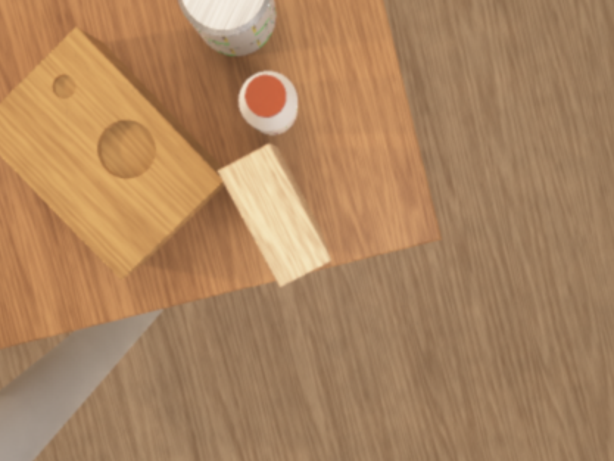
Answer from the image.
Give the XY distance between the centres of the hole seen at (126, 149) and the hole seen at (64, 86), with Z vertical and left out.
7.3 centimetres
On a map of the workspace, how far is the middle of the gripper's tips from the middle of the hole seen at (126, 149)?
16.2 centimetres
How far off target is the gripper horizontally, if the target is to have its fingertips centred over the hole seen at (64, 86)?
23.4 centimetres
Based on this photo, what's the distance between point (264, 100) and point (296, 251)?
11.6 centimetres
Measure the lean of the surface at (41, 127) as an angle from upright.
90°
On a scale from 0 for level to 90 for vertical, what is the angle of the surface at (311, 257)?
0°
